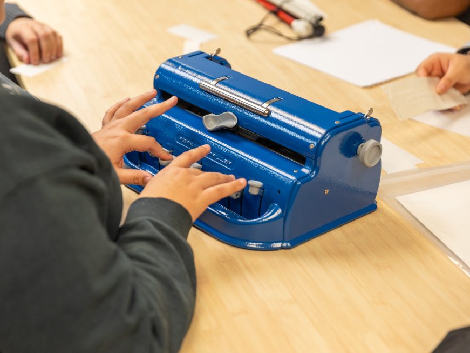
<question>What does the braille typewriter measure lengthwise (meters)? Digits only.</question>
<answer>0.35</answer>
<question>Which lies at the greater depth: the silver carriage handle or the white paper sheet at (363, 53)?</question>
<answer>white paper sheet</answer>
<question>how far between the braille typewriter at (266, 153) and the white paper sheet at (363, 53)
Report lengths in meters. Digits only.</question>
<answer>0.62</answer>
